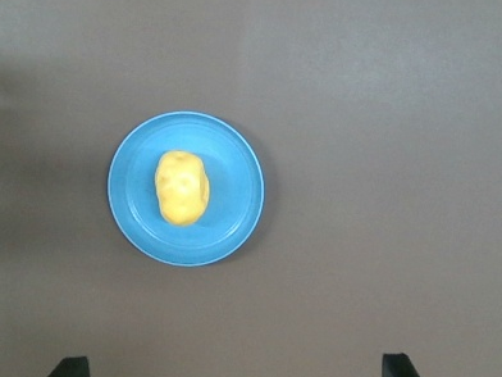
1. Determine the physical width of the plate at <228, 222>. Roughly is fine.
Approx. 198 millimetres
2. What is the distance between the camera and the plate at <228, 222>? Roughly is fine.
Approx. 648 millimetres
